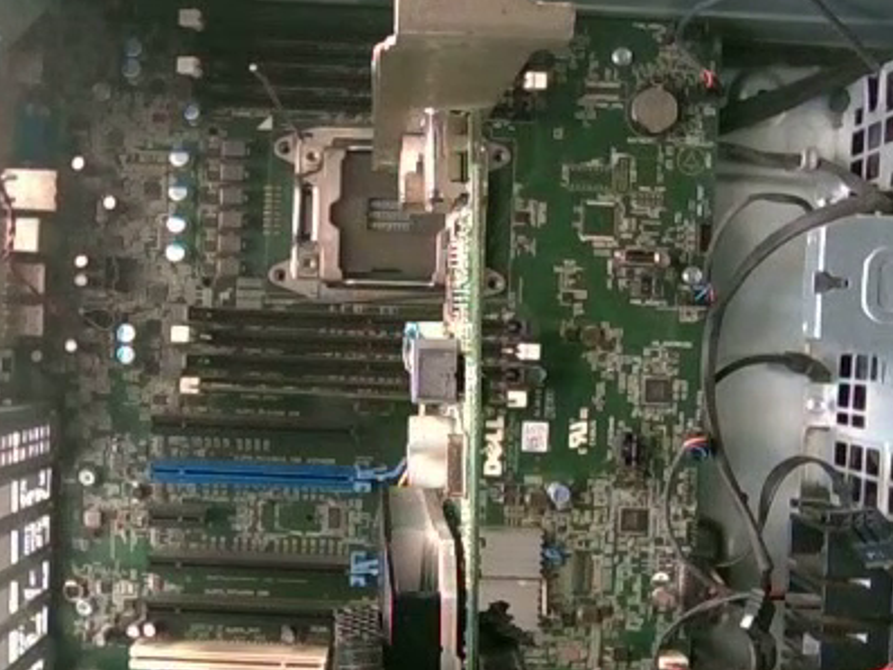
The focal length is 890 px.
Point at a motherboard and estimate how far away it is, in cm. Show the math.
Pixel: (246, 295)
Endpoints: (30, 359), (691, 359)
Size in the image = 691 − 30 = 661 px
Actual size ≈ 29.0 cm
Depth = focal length × actual size / size in the image = 890 × 29.0 / 661 = 39.0 cm
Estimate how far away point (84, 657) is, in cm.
39.6
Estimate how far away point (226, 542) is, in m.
0.39
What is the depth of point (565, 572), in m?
0.39
